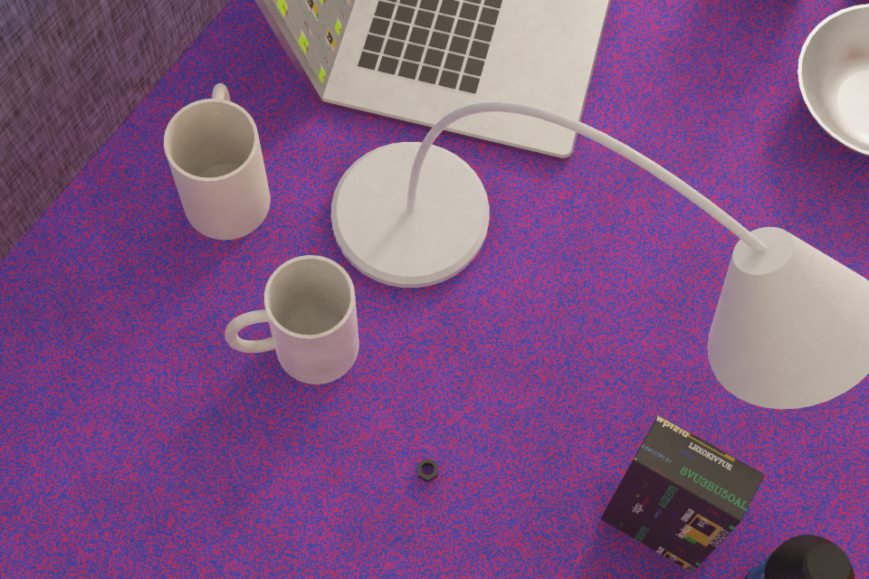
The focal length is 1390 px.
please estimate depth for the box at column 682, row 495
Roughly is fine. 38 in
Find the distance between the mug at column 306, row 310 and the camera. Roughly is fine. 47 in
For this photo, is the spot at pixel column 271, row 312 or the spot at pixel column 730, row 165 closer to the camera? the spot at pixel column 271, row 312
Range to the nut at column 427, row 463? Roughly is fine. 45 in
Tell me the distance from the camera to the spot at pixel column 573, row 69. Roughly is fine. 50 in
Distance of the spot at pixel column 587, row 343 from the lens? Roughly is fine. 46 in
Checking: how far is the spot at pixel column 188, row 527 from my camera right now? Roughly is fine. 44 in
